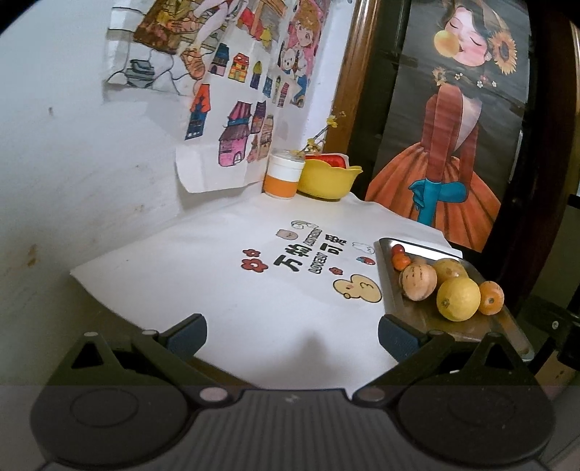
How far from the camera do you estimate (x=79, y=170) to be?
17.9cm

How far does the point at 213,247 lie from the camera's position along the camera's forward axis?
317mm

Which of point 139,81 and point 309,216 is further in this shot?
point 309,216

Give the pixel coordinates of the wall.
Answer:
(54,145)

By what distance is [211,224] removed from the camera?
1.242 feet

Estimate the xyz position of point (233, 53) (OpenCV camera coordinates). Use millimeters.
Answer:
(-86, -288, 308)

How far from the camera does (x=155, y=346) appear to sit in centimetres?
7.9

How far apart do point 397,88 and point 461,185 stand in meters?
0.464

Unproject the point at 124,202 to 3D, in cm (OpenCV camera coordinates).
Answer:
(-18.3, -5.3, 25.1)

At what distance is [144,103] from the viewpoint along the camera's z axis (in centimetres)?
22.2

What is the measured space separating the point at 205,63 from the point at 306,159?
0.377 m

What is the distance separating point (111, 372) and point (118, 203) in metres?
0.243

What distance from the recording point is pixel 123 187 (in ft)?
0.793

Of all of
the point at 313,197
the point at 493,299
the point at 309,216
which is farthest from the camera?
the point at 313,197

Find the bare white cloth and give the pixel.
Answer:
(181, 275)

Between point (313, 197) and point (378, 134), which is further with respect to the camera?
point (378, 134)

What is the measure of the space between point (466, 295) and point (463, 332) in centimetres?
4.5

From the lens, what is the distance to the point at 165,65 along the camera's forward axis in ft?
0.724

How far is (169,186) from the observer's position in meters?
0.315
